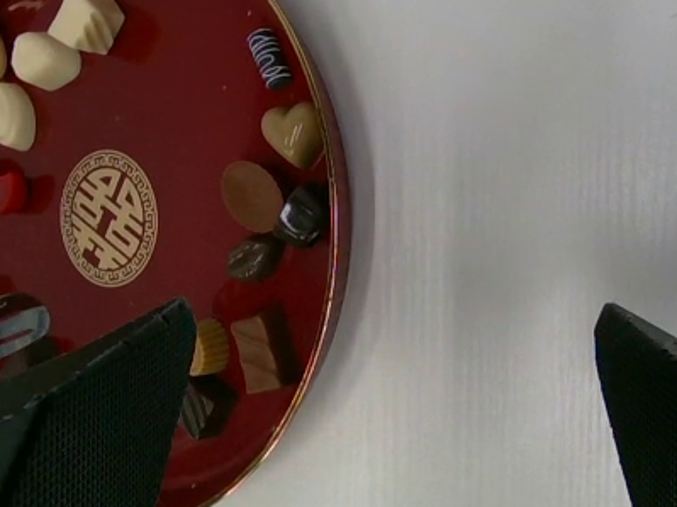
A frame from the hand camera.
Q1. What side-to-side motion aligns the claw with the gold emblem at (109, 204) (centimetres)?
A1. About 14.8cm to the left, I think.

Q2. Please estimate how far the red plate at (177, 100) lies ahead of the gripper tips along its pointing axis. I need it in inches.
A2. 6.6in along the approach axis.

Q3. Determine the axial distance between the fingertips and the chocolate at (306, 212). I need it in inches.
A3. Looks like 3.7in.

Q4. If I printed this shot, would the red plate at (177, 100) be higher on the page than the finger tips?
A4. Yes.

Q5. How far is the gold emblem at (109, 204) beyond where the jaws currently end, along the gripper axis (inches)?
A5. 5.7in forward.

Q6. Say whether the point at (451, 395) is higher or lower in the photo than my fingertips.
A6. In the photo, the point at (451, 395) appears lower than the fingertips.

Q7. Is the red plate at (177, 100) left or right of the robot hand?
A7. Left!

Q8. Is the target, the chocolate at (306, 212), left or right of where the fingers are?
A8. Should be left.

